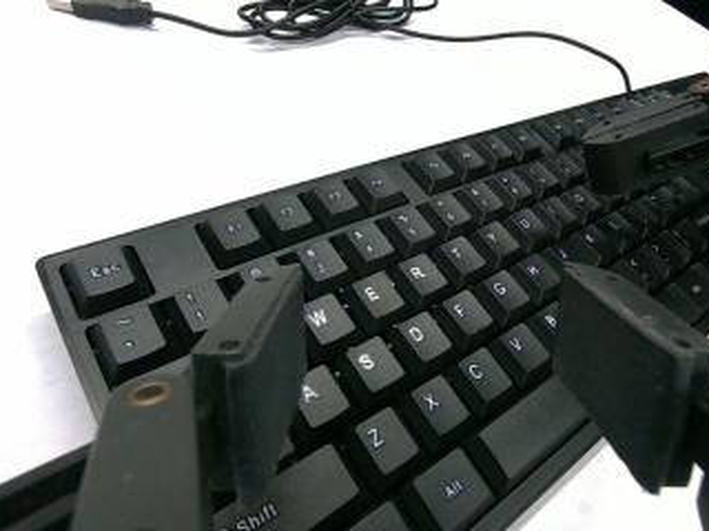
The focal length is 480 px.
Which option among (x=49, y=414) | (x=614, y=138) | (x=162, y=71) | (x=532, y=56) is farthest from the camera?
(x=532, y=56)

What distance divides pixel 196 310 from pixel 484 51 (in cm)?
27.2

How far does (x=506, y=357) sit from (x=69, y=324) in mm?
124

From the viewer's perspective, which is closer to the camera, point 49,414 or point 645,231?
point 49,414

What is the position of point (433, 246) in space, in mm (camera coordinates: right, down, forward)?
(29, -7, 173)

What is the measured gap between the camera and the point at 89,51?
9.10 inches

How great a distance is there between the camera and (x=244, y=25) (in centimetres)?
27.3

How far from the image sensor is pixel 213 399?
0.070 metres

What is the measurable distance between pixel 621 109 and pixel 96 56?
0.273 m

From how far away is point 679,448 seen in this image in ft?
0.223

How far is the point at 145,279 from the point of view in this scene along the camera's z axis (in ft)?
0.468

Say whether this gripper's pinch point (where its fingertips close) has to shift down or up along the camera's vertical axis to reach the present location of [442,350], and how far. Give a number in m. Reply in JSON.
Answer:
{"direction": "down", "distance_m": 0.018}

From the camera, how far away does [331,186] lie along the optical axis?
0.571 ft

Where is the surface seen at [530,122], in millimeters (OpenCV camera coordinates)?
(90, -73, 238)

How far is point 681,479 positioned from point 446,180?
140mm

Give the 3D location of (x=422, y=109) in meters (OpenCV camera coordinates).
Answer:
(0.037, -0.085, 0.260)

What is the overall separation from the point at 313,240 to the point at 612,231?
0.418 ft

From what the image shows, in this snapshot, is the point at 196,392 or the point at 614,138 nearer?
the point at 196,392

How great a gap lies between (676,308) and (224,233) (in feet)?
0.558

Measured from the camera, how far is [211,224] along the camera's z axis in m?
0.154

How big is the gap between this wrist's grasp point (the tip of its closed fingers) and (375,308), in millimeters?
38

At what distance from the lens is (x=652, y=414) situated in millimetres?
70

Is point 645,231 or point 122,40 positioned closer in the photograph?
point 645,231

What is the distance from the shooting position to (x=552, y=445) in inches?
5.35

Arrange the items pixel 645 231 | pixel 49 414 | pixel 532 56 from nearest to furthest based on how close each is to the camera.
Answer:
1. pixel 49 414
2. pixel 645 231
3. pixel 532 56

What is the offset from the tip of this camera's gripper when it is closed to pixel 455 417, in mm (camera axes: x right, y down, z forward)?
(9, 35, 20)

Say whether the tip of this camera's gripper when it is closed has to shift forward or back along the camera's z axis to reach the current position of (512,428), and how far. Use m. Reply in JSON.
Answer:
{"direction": "forward", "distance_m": 0.023}
